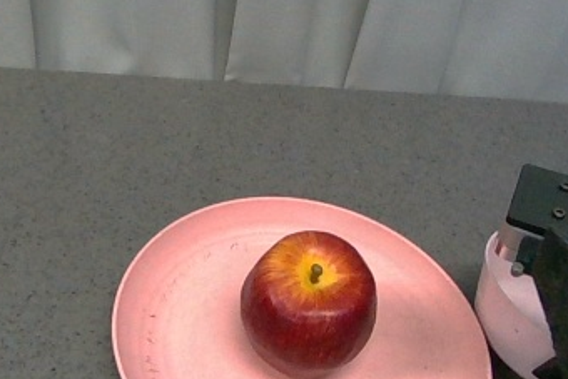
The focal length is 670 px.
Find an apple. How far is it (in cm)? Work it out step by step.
Position in the image: (308, 304)
Edges: (260, 355), (360, 254)
Apparent span = sqrt((360 - 260)**2 + (355 - 254)**2) = 142 px
Real span ~ 8.2 cm
Distance = focal length * real span / apparent span = 670 * 8.2 / 142 = 38.7 cm
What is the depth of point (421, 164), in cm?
60.6
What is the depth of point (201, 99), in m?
0.68
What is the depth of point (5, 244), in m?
0.49
